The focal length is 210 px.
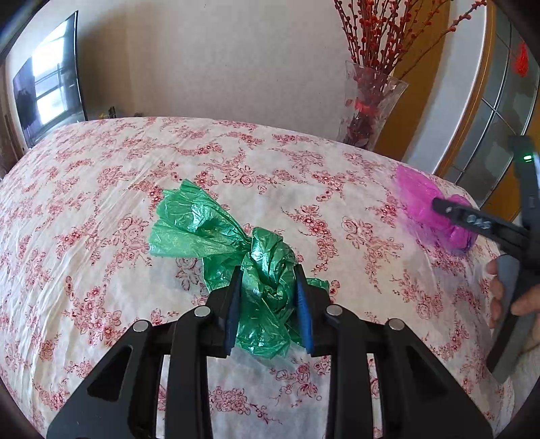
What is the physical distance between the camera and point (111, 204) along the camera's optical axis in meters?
0.175

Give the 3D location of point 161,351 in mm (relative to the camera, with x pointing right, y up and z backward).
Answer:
(-42, -51, -61)

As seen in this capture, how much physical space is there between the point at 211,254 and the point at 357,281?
11.7 centimetres

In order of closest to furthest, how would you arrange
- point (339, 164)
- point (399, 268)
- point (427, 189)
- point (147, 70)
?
point (399, 268), point (427, 189), point (339, 164), point (147, 70)

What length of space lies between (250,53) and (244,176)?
588 mm

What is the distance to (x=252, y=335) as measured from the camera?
0.309 feet

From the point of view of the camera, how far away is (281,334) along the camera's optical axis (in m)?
0.091

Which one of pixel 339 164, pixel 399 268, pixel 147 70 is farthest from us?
pixel 147 70

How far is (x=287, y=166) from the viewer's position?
24.7 cm

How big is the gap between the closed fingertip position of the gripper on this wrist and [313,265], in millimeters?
46

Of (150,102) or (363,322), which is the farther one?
(150,102)

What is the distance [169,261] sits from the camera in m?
0.146

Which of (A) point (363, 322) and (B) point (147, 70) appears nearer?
(A) point (363, 322)

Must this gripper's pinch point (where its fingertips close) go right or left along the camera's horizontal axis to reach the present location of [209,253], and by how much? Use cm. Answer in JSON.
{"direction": "left", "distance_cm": 3.3}

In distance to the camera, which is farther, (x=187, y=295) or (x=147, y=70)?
(x=147, y=70)

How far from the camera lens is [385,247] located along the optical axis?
7.11 inches

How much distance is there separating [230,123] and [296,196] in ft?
0.644

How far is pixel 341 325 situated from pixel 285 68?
72.8 centimetres

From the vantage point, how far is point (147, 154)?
0.240m

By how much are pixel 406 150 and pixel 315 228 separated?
73.5 centimetres

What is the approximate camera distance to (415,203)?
7.64 inches

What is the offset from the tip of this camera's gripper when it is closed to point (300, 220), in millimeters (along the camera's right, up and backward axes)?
(29, 34, -61)

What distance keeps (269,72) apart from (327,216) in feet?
2.032

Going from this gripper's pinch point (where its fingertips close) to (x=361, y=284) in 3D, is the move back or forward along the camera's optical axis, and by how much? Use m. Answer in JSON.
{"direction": "forward", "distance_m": 0.022}

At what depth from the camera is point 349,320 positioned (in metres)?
0.067

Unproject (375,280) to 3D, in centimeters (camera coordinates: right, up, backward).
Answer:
(9.0, -5.2, -15.5)

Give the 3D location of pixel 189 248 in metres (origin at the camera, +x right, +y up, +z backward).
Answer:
(-0.046, -0.016, -0.113)
